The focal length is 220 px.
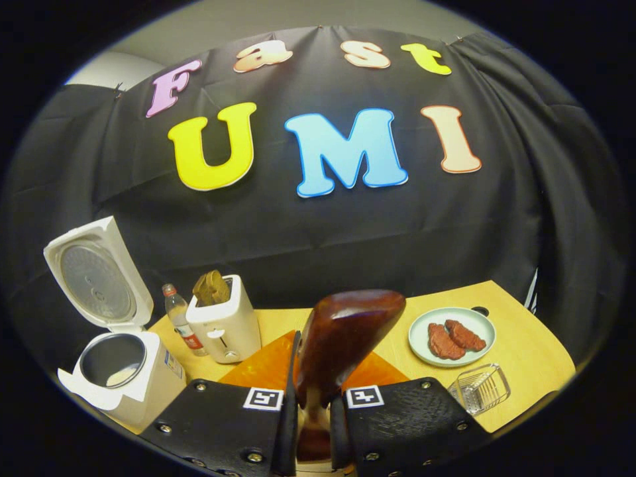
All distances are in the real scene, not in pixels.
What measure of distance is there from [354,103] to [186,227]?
0.715 m

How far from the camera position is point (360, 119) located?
55.8 cm

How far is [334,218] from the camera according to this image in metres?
0.626

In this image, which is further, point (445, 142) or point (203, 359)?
point (445, 142)

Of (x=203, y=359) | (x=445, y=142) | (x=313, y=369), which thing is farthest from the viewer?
(x=445, y=142)

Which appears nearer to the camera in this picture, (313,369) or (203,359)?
(313,369)

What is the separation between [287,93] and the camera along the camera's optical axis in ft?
1.745

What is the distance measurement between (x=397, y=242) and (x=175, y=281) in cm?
78.9

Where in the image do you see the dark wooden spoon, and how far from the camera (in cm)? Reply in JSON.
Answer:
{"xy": [350, 337], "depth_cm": 5.6}

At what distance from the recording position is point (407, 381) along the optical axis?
65 mm

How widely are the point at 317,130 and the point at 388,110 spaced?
0.255 metres

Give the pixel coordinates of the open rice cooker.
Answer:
(117, 371)

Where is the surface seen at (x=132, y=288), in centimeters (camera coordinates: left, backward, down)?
(30.3, -24.1, 9.1)

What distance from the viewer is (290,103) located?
1.779 feet

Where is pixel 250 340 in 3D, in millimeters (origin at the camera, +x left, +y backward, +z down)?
(135, -368, 233)

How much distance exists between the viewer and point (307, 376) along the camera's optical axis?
0.216ft

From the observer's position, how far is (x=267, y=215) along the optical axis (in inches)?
24.38

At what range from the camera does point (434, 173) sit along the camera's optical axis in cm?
58.1

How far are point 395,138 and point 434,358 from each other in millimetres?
665
